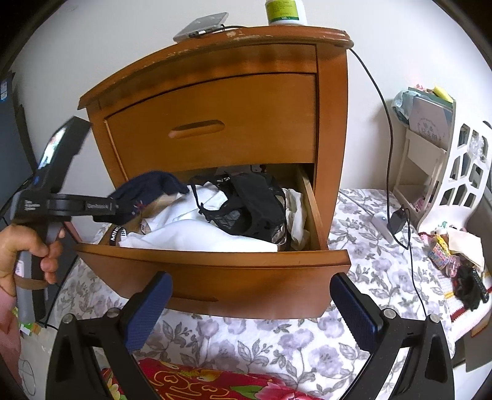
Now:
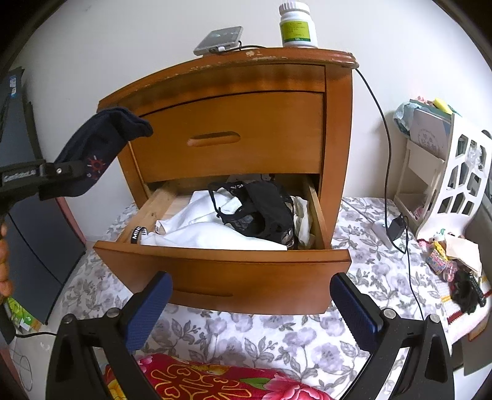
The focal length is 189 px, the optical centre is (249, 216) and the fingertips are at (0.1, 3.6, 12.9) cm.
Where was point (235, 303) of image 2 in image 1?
[227, 308]
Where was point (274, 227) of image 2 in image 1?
[262, 223]
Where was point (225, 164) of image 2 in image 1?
[210, 156]
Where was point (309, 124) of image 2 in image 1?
[300, 109]
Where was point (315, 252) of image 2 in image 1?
[311, 253]
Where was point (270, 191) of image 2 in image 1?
[259, 184]
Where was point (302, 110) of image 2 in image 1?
[292, 93]
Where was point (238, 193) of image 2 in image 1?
[224, 187]
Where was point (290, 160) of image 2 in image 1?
[281, 149]
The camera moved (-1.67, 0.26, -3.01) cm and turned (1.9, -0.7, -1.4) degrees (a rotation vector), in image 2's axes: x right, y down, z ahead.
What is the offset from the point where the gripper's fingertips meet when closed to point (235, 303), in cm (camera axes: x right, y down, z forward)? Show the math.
In image 1: (227, 308)
Lens distortion: too large to triangulate
Depth by eye ≈ 26.6 cm
Right of the camera ≈ -2.1 cm
Down from the camera ≈ 13.2 cm
Offset = (right, down, depth) - fingertips = (-2.1, 13.2, 26.6) - (0.1, 3.6, 12.9) = (-2.2, 9.6, 13.7) cm
Would the fingertips close on that exact spot? no
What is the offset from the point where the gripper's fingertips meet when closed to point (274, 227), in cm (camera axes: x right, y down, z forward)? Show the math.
In image 1: (262, 223)
Lens distortion: small
With the camera's turn undone = (262, 223) rotated by (-1.9, 0.7, 1.4) degrees = (264, 230)
Disparity in x = 264 - 274 = -10 px
Pixels from centre = 264 - 249 = 15 px
Depth = (focal length × move right - pixels from centre × move ahead) / disparity = (189 × (-1.67) - 15 × (-3.01)) / (-10) = (-315.63 - (-45.15)) / (-10) = -270.48 / (-10) = 27.0 cm
Right of the camera = (x - centre x) × depth / focal length = (274 - 249) × 27.0 / 189 = 3.6 cm
Down from the camera = (y - centre y) × depth / focal length = (227 - 216) × 27.0 / 189 = 1.6 cm
Offset = (right, down, depth) - fingertips = (3.6, 1.6, 27.0) - (0.1, 3.6, 12.9) = (3.5, -2.0, 14.1) cm
Would the fingertips close on that exact spot? no
